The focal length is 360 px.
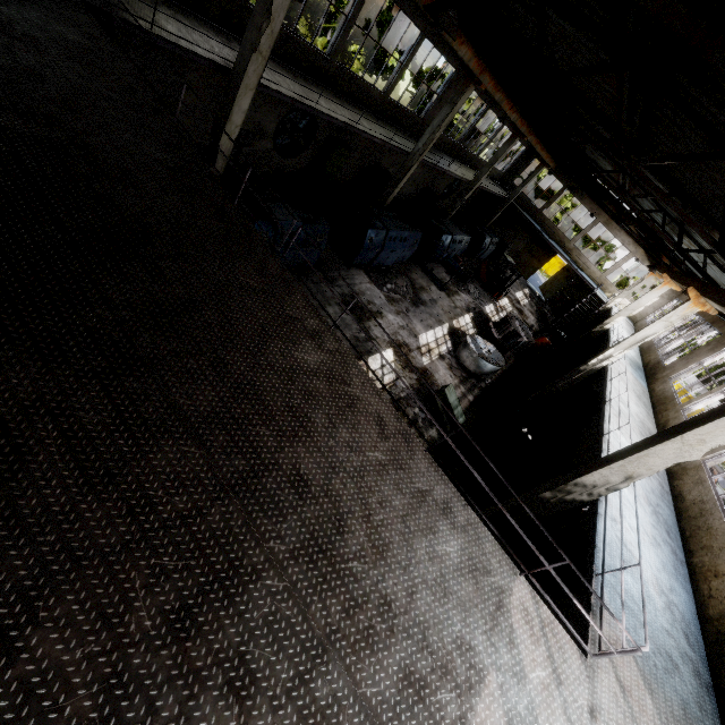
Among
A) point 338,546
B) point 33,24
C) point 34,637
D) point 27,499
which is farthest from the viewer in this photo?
point 33,24

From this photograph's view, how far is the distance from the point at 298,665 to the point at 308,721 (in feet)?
0.99

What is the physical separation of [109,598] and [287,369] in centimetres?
249

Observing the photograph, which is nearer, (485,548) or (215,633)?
(215,633)

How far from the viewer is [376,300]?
1523 centimetres

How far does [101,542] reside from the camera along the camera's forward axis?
7.66 feet

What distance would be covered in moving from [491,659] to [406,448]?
2.21 meters

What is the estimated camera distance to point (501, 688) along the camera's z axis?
3.40 m

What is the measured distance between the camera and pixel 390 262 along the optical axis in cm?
1798

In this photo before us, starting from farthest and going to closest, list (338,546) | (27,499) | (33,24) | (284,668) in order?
(33,24) → (338,546) → (284,668) → (27,499)

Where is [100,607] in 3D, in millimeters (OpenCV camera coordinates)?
(-1560, 1459, 2156)

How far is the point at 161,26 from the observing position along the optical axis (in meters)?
8.10

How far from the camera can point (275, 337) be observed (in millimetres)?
4398

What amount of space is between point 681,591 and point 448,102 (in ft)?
59.3

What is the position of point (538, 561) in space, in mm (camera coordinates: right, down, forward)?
(5000, 5643, 10289)

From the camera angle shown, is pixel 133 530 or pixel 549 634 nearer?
pixel 133 530

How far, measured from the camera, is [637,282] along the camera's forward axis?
1129 inches

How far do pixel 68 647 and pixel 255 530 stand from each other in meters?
1.22

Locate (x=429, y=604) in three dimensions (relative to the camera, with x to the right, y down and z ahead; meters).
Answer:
(0.65, 2.32, 3.48)

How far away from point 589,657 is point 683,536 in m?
6.17

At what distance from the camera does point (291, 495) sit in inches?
130

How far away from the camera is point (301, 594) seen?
286 cm

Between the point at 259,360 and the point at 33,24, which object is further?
the point at 33,24
